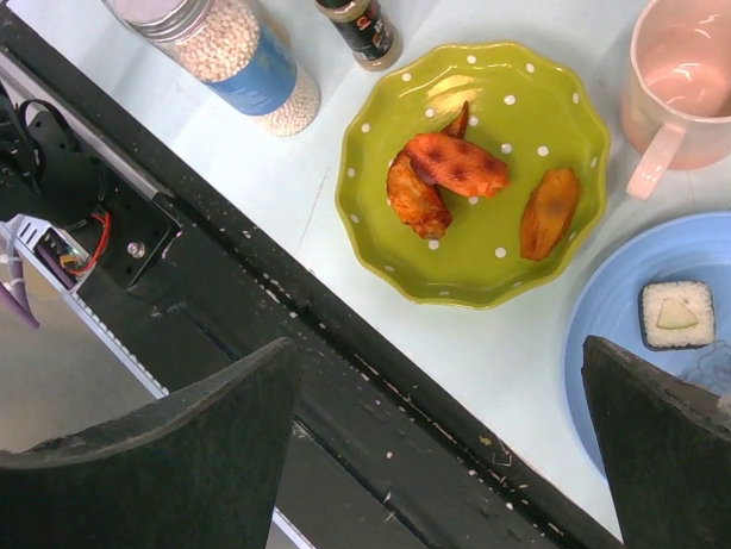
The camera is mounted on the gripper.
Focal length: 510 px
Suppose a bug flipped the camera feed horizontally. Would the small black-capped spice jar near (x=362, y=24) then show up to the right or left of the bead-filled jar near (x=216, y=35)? left
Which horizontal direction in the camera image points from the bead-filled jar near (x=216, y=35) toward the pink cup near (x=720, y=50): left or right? right
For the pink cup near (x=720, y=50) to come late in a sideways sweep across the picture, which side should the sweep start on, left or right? left
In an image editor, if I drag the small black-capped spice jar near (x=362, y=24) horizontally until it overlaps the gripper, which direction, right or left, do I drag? right
